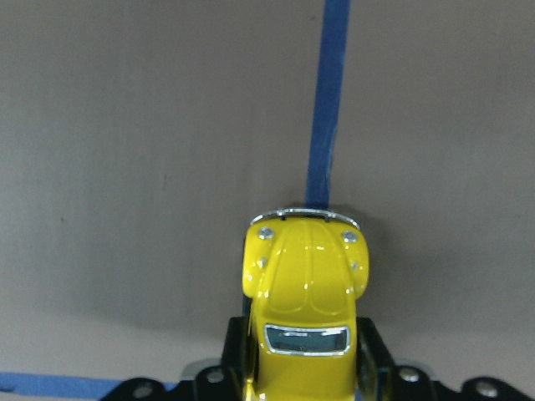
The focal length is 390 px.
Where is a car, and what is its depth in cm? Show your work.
Pixel: (305, 255)
Opposite edges: (250, 304), (355, 304)
Size in pixels = 355 − 250 = 105 px
Physical size ≈ 3.7 cm
Depth = focal length × physical size ÷ size in pixels = 390 × 3.7 ÷ 105 = 13.7 cm
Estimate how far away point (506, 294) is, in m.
0.17
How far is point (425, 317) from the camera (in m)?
0.17
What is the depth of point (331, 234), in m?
0.14
